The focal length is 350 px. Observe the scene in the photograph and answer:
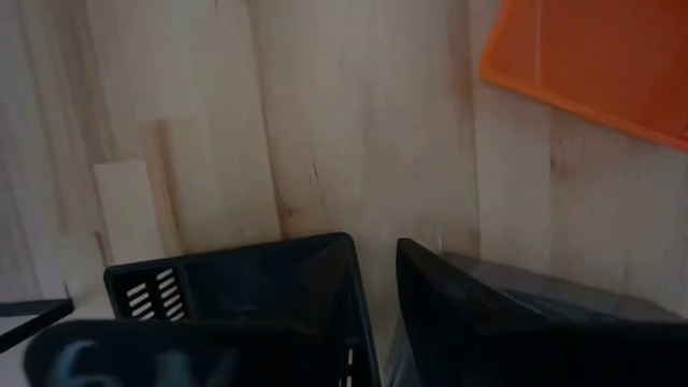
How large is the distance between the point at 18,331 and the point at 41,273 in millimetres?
45

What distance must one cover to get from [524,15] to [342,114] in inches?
5.04

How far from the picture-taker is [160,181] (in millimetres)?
253

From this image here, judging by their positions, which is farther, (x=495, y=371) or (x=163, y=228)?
(x=163, y=228)

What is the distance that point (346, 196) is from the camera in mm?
244

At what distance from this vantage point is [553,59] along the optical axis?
21.6 centimetres

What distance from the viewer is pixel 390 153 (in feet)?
0.775

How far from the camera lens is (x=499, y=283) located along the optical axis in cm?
23.5

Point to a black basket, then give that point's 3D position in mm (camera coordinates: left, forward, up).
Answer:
(248, 290), at (73, 260, -70)

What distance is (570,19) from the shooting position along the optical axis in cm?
21.1

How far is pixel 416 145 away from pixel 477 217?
2.59 inches

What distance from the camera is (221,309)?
10.43 inches

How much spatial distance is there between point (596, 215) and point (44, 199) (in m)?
0.401

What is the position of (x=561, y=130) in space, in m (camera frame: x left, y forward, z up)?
(-0.140, 0.225, 0.043)

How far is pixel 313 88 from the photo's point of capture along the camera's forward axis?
23.2cm

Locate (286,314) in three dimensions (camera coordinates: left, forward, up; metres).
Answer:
(0.011, 0.061, -0.021)

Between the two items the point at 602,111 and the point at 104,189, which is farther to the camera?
the point at 104,189

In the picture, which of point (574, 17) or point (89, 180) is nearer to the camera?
point (574, 17)
